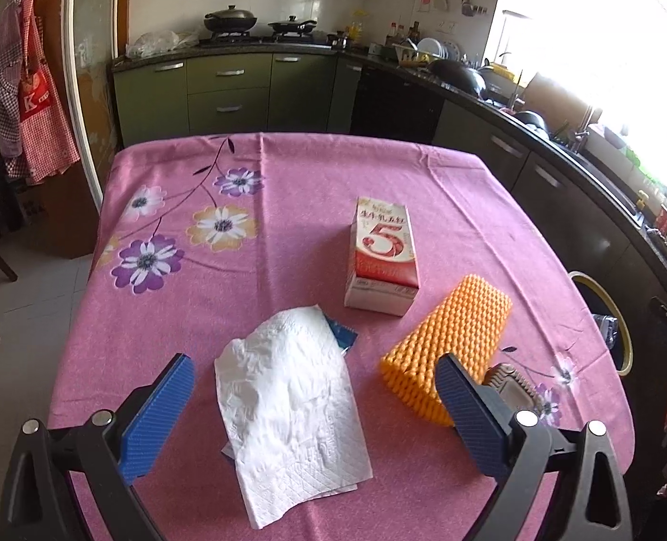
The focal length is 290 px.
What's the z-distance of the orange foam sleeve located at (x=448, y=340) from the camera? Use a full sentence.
From the viewpoint of this photo, the orange foam sleeve located at (x=448, y=340) is 200 millimetres away.

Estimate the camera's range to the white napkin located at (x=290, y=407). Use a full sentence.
The white napkin located at (x=290, y=407) appears at a camera distance of 143 millimetres.

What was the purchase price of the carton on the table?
The photo cannot show that.

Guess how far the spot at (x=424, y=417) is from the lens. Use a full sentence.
Looking through the camera, the spot at (x=424, y=417) is about 177 millimetres away.

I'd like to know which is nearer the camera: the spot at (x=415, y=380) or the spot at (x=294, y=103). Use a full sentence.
Looking at the spot at (x=415, y=380) and the spot at (x=294, y=103), the camera sits closer to the spot at (x=415, y=380).

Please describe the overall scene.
A table with a pink floral cloth stands in a kitchen, holding a red and white carton, a white paper towel and an orange foam net. Two gripper fingers with blue pads extend into the foreground. Behind the table are green and dark cabinets, a stove with pans and a bright window.

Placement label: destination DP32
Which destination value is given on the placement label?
The destination given is DP32.

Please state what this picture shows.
The picture shows a gripper over a kitchen table on which several items, including a carton, a white paper towel and an orange foam net, have been placed.

